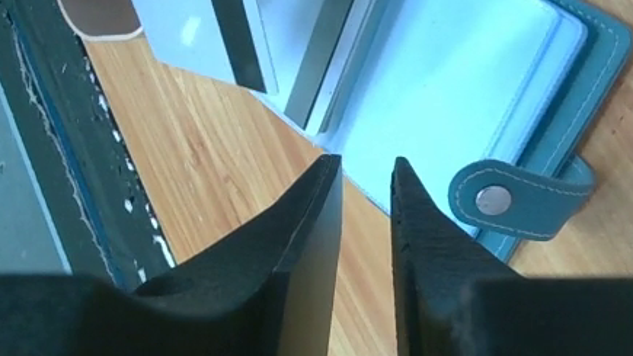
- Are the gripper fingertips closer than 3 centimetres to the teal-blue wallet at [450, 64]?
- No
